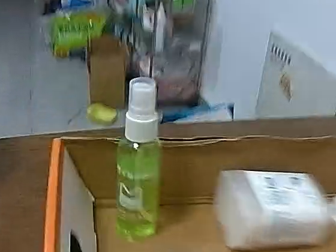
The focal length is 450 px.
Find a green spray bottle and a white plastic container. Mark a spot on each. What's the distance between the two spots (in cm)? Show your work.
Green spray bottle: at (138, 188), depth ≈ 32.2 cm
White plastic container: at (273, 218), depth ≈ 33.3 cm
Gap across the image ≈ 10.3 cm
Depth gap = 33.3 - 32.2 = 1.1 cm
Straight-line distance = √(gap across the image² + depth gap²) = √(10.3² + 1.1²) = 10.4 cm
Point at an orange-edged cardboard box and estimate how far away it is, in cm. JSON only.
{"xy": [57, 212], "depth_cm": 26.7}
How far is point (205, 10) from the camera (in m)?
1.909
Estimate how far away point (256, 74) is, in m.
1.596
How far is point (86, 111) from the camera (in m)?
2.063
